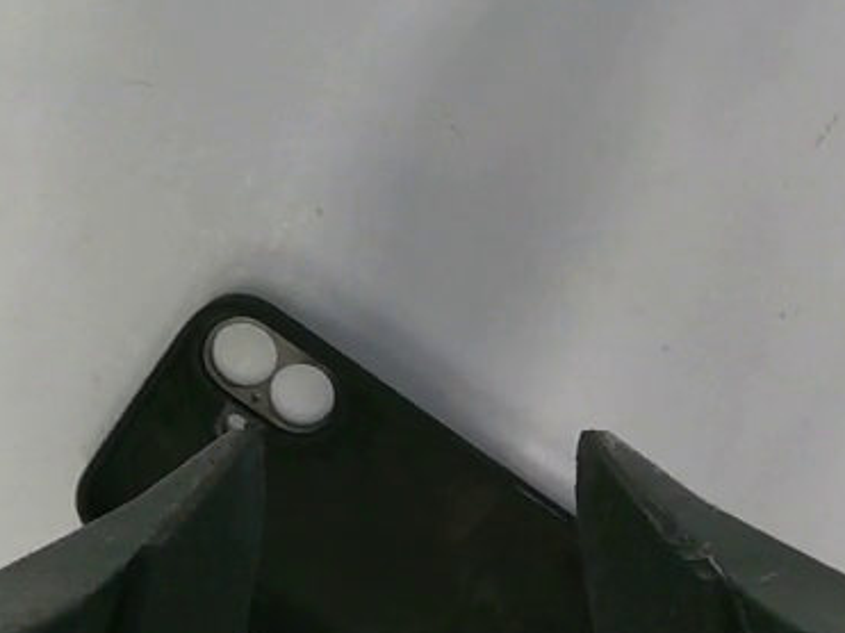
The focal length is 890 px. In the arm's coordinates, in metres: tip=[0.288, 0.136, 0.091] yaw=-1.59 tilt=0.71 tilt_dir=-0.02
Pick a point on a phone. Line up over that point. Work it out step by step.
Phone: at (422, 590)
Where the gripper would land: (421, 359)
Gap right in the image ~ 0.000 m
Gap up in the image ~ -0.062 m
Image right, in the arm's axes = (cos(yaw), sin(yaw)) = (cos(-1.59), sin(-1.59)) = (-0.019, -1.000)
Image up, in the arm's axes = (-sin(yaw), cos(yaw)) = (1.000, -0.019)
Move = gap right * image right + gap up * image up = 0.000 * (-0.019, -1.000) + (-0.062) * (1.000, -0.019) = (-0.062, 0.001) m
New position = tip + move = (0.288, 0.136) + (-0.062, 0.001) = (0.226, 0.137) m
Length of the move = sqrt((-0.062)**2 + 0.001**2) = 0.062 m
Lined up to begin with (within 0.02 m)? 0.062 >= 0.02, so no
